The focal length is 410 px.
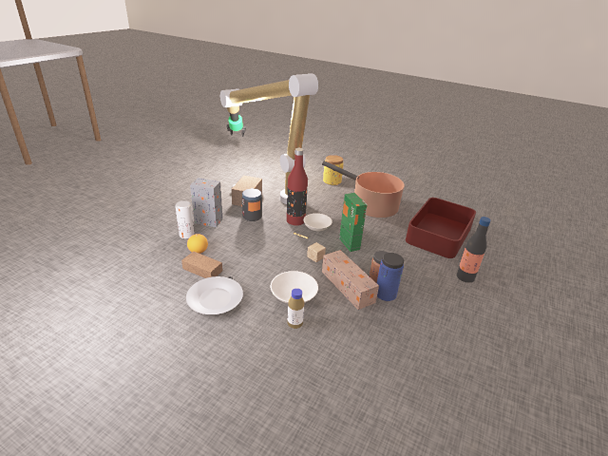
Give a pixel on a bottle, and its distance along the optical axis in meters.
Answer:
[474,253], 1.295 meters

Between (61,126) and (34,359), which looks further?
(61,126)

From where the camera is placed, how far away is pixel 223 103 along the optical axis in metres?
1.853

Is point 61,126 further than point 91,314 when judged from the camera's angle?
Yes

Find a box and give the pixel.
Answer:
[206, 201]

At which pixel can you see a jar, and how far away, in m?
(252,204), 1.557 m

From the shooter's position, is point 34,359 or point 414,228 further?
point 414,228

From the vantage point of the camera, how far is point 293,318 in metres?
1.127

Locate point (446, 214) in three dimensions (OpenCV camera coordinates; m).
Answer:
(0.595, -0.057, 1.694)

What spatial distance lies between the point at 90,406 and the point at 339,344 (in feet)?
2.014

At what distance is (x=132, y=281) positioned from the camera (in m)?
1.274

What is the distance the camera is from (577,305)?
1292mm

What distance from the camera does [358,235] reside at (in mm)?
1440

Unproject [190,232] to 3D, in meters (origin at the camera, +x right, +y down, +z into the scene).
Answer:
(-0.410, 0.015, 1.471)

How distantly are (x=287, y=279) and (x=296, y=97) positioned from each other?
659 mm

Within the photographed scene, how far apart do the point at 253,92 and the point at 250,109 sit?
3.863 ft

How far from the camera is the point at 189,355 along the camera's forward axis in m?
1.049

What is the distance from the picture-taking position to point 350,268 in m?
1.275

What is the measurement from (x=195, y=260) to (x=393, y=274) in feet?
2.063

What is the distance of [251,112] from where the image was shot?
9.038ft
